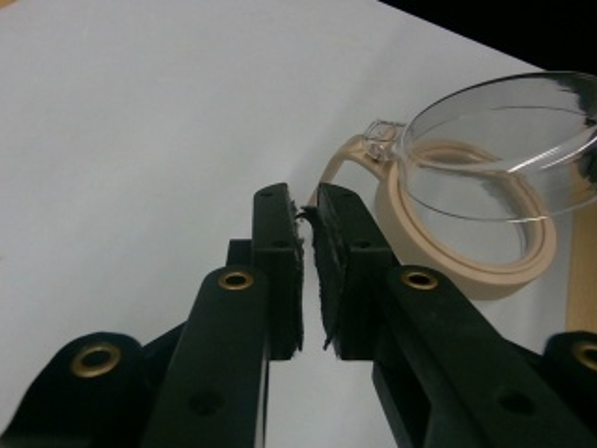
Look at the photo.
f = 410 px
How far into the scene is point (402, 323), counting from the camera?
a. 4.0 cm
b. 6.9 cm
b
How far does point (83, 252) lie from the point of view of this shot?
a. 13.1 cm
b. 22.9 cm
b
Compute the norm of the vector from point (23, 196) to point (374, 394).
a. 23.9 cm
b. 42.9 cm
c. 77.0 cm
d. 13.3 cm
a
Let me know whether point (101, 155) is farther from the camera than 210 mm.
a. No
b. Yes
b
